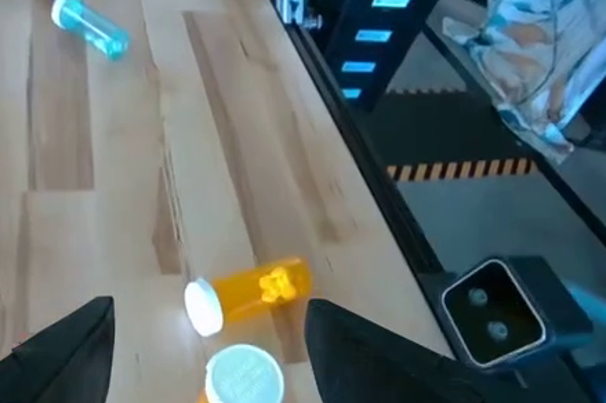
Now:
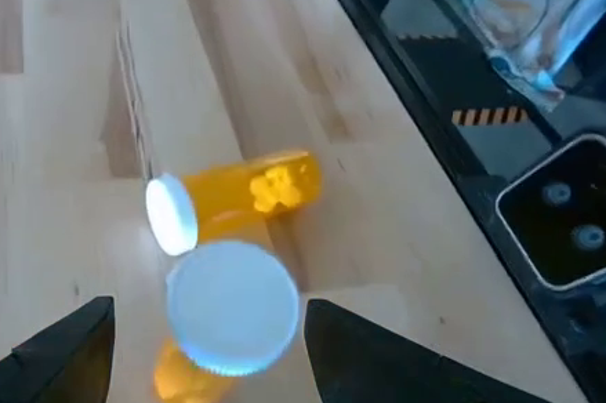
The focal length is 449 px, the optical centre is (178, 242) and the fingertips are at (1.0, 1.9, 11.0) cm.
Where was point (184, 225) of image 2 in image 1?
[213, 315]
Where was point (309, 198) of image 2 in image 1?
[302, 292]
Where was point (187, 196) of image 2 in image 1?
[214, 294]
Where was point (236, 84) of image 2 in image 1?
[251, 197]
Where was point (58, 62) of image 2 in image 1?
[119, 180]
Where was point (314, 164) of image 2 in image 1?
[306, 267]
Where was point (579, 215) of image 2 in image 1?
[492, 314]
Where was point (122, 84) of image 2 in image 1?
[166, 197]
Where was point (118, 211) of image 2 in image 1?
[164, 300]
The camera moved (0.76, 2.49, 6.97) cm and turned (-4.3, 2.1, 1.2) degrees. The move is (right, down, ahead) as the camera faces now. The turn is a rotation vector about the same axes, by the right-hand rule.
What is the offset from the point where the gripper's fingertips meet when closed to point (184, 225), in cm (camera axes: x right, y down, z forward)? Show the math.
Match in image 1: (213, 315)
Lens distortion: small
Corrected for the turn = (213, 315) rotated by (4.3, -2.1, -1.2) degrees = (197, 280)
Parallax in y = 280 - 225 = 55 px
Pixels from centre = 280 - 242 = 38 px
Depth = (focal length · move down - pixels from centre · move ahead) / parallax = (449 · 2.49 - 38 · 6.97) / 55 = (1118.01 - 264.86) / 55 = 853.15 / 55 = 15.5 cm
Right of the camera = (x - centre x) · depth / focal length = (184 - 178) · 15.5 / 449 = 0.2 cm
Down from the camera = (y - centre y) · depth / focal length = (225 - 242) · 15.5 / 449 = -0.6 cm
Offset = (right, down, depth) - fingertips = (0.2, -0.6, 15.5) - (1.0, 1.9, 11.0) = (-0.8, -2.5, 4.5) cm
Between the fingers? no
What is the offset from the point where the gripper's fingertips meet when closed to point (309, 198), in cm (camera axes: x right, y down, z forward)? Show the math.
Match in image 1: (302, 292)
Lens distortion: small
Corrected for the turn = (302, 292) rotated by (4.3, -2.1, -1.2) degrees = (285, 255)
Parallax in y = 255 - 198 = 57 px
Pixels from centre = 255 - 242 = 13 px
Depth = (focal length · move down - pixels from centre · move ahead) / parallax = (449 · 2.49 - 13 · 6.97) / 57 = (1118.01 - 90.61) / 57 = 1027.4 / 57 = 18.0 cm
Right of the camera = (x - centre x) · depth / focal length = (309 - 178) · 18.0 / 449 = 5.3 cm
Down from the camera = (y - centre y) · depth / focal length = (198 - 242) · 18.0 / 449 = -1.8 cm
Offset = (right, down, depth) - fingertips = (5.3, -1.8, 18.0) - (1.0, 1.9, 11.0) = (4.3, -3.7, 7.0) cm
Between the fingers? no
